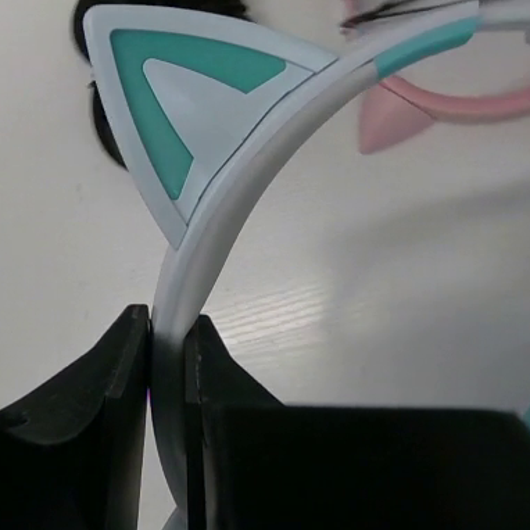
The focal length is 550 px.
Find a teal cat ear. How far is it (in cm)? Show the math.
Pixel: (187, 81)
Endpoints: (89, 13), (243, 142)
Span in pixels = √((243 - 89)² + (142 - 13)²) = 201 px
True span ≈ 4.1 cm
Depth = focal length · true span / span in pixels = 550 · 4.1 / 201 = 11.2 cm
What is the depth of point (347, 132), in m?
0.390
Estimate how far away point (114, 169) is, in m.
0.448
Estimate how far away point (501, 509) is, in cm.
3.0
